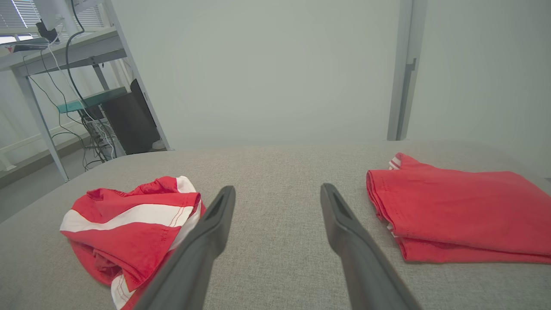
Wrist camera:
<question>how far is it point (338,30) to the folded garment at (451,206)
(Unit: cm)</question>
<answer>61.4 cm.</answer>
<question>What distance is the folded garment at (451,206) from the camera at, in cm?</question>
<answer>24.1 cm.</answer>
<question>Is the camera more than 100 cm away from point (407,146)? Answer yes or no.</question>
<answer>No.</answer>
